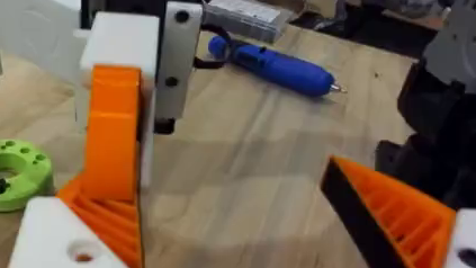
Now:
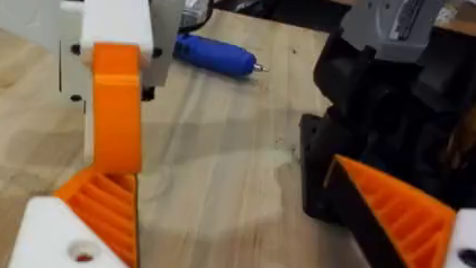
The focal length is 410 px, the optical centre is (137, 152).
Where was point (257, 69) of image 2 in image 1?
[334, 90]
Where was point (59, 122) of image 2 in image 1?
hidden
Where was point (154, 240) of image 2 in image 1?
[212, 247]
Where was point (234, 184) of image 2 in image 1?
[299, 203]
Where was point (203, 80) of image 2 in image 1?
[275, 97]
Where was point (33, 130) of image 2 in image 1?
hidden
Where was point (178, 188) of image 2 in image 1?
[241, 200]
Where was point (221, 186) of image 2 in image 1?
[285, 203]
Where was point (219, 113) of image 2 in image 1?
[290, 130]
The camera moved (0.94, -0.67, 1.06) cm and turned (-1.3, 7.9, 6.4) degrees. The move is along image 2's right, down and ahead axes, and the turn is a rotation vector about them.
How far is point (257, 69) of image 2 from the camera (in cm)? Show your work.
Match in image 1: (334, 90)
Lens distortion: small
Corrected for the turn = (334, 90) rotated by (1.3, -7.9, -6.4) degrees = (261, 66)
Shift in x = 261 - 257 = 4 px, too small to triangulate
Depth: about 67.2 cm
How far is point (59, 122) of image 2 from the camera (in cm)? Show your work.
Match in image 1: hidden, so can't triangulate
Depth: about 49.4 cm
